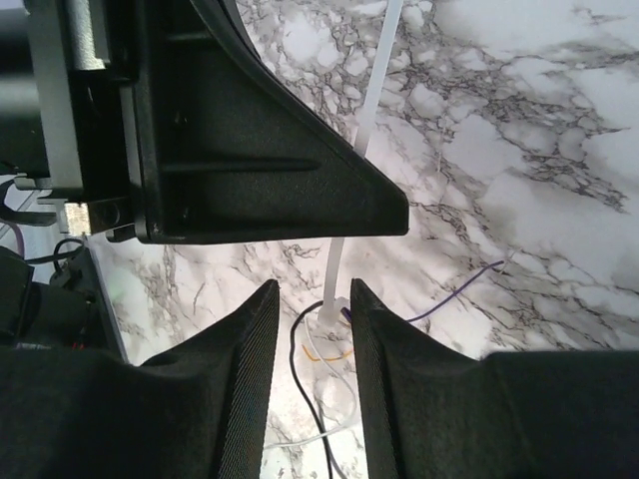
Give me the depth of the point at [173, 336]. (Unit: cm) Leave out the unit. 37.3
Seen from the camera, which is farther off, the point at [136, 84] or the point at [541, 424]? point at [136, 84]
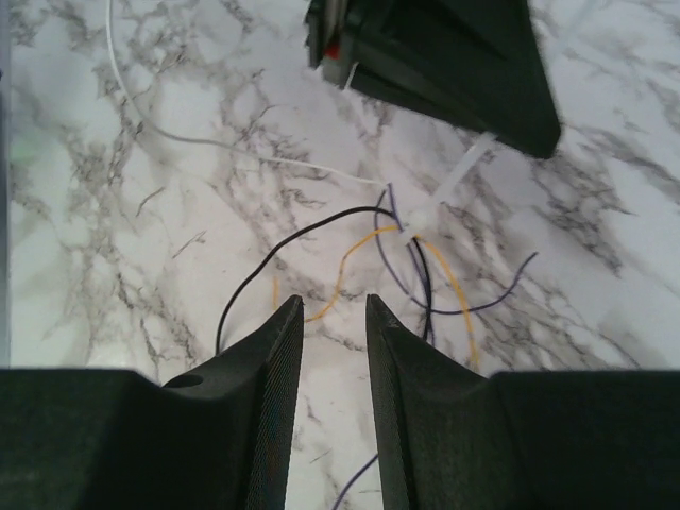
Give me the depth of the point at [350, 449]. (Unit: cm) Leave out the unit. 22.5
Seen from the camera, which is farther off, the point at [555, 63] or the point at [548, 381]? point at [555, 63]
